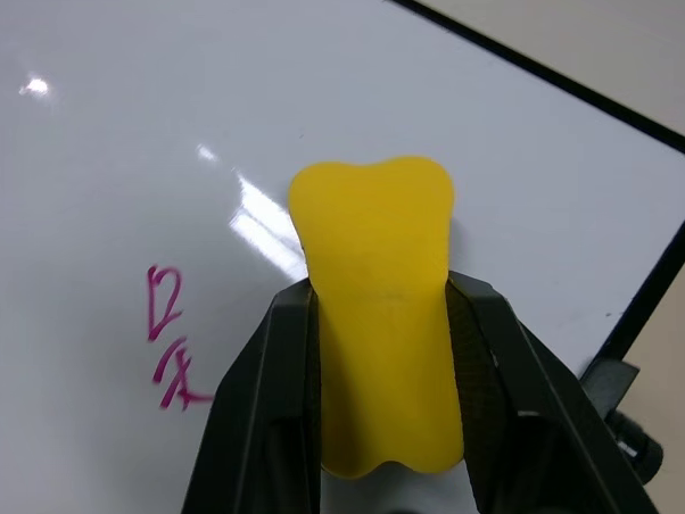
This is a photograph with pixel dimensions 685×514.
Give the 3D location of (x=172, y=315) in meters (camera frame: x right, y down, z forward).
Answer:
(-0.048, 0.017, 0.126)

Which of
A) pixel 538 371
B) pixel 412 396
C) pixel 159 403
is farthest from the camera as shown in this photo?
pixel 159 403

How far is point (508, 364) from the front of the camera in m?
0.067

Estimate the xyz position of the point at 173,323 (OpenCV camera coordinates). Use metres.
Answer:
(-0.047, 0.019, 0.125)

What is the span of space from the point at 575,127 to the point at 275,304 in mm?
102

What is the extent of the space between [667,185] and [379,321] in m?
0.093

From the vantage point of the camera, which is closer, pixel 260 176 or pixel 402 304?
pixel 402 304

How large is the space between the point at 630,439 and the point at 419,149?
0.090m

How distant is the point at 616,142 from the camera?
5.00 inches

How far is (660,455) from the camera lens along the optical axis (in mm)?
104

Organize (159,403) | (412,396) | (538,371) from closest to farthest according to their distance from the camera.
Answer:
(538,371), (412,396), (159,403)

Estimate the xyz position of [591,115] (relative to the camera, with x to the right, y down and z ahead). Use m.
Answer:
(0.073, -0.041, 0.131)

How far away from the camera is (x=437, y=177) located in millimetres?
100

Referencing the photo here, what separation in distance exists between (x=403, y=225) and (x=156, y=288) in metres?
0.075

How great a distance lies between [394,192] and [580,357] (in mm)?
63

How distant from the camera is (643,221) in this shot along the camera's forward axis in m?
0.120

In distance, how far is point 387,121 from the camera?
0.135 meters

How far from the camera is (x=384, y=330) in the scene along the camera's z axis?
0.091 m

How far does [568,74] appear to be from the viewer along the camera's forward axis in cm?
13.7

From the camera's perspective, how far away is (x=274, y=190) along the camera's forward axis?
133 mm

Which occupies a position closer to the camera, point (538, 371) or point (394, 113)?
point (538, 371)

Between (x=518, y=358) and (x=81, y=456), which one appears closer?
(x=518, y=358)

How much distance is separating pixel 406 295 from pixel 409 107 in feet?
0.226
